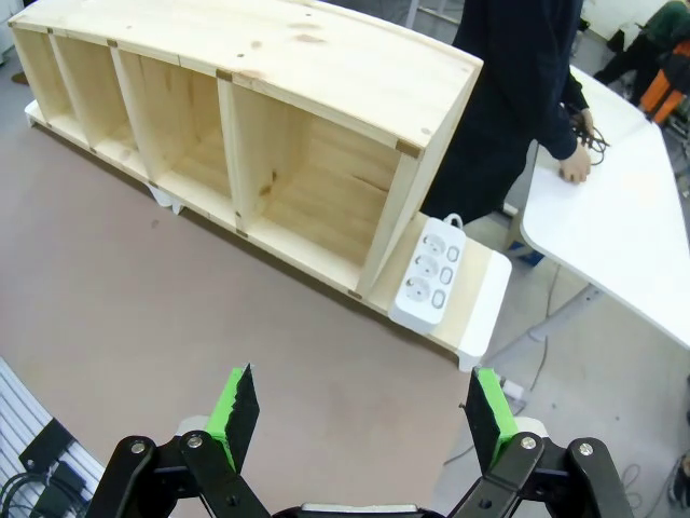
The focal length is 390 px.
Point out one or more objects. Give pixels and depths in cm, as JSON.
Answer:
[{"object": "white power strip", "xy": [431, 270], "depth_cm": 54.7}, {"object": "white side table", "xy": [636, 237], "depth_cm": 83.1}]

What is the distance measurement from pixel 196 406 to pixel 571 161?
961mm

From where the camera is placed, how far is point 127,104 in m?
0.447

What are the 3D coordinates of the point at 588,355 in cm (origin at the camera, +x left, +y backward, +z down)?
(-123.2, -167.6, 44.5)

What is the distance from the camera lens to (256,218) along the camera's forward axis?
1.858 feet

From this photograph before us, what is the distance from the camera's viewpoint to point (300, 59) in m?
0.346

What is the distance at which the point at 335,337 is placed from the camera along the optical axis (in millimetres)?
571

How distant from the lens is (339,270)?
1.813 feet

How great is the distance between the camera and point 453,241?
584mm

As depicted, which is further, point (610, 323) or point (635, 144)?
point (610, 323)

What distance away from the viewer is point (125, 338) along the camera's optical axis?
0.516m

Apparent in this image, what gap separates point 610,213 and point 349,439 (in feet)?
2.863

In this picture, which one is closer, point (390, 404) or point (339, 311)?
point (390, 404)

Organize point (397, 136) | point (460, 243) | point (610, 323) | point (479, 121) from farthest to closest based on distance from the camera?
point (610, 323), point (479, 121), point (460, 243), point (397, 136)

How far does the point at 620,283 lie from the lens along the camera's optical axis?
737 mm

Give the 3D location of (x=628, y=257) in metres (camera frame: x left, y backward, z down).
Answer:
(-0.699, -0.785, -0.025)

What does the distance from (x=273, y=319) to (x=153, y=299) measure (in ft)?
0.636

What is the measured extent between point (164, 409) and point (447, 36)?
136.19 inches
